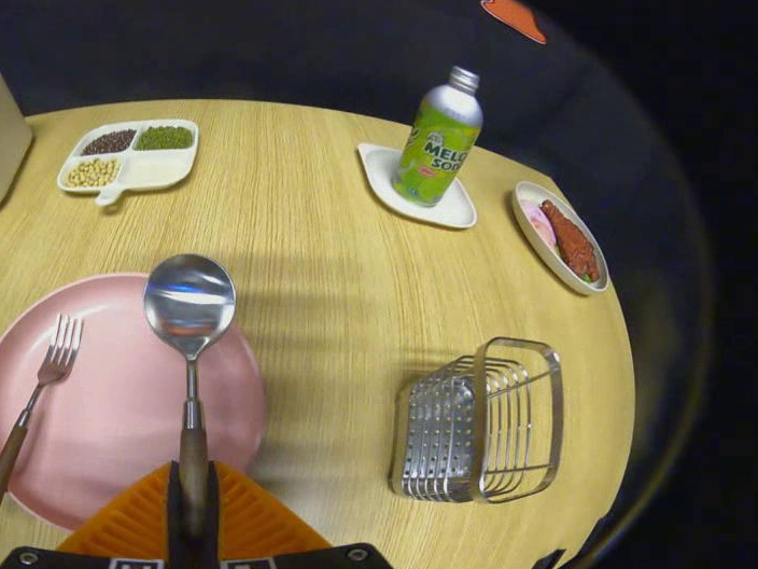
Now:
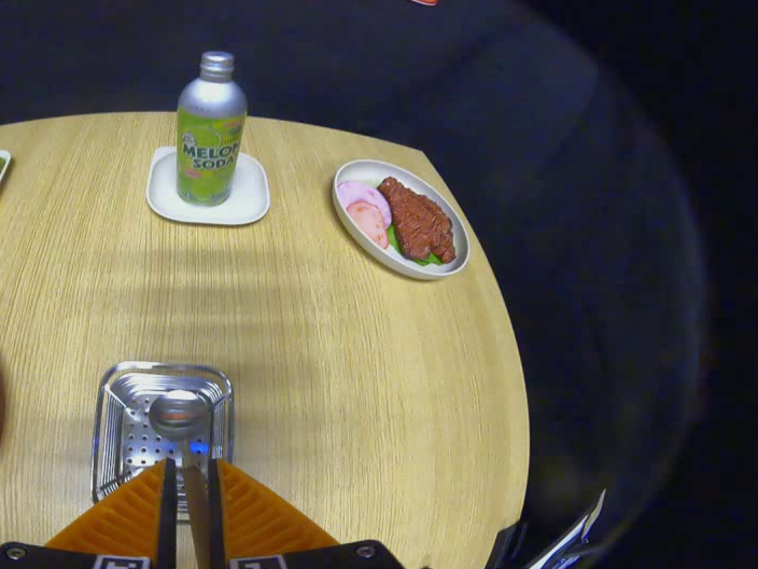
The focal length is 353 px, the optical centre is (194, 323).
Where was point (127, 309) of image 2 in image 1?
[383, 298]
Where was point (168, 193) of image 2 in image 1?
[386, 188]
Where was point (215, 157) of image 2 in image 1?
[454, 161]
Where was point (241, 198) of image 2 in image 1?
[449, 203]
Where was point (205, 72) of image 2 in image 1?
[455, 82]
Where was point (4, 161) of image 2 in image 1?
[190, 130]
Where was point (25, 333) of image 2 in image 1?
[271, 315]
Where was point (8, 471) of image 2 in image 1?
hidden
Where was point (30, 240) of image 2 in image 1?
[253, 214]
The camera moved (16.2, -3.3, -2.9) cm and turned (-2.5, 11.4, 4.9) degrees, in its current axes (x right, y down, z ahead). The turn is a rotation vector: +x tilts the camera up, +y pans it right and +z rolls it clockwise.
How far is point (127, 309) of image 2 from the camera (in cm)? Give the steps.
Match in image 1: (383, 298)
Lens distortion: too large to triangulate
Depth by eye ≈ 32.0 cm
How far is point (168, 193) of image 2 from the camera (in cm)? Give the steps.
Match in image 1: (386, 188)
Lens distortion: too large to triangulate
Depth by eye ≈ 38.3 cm
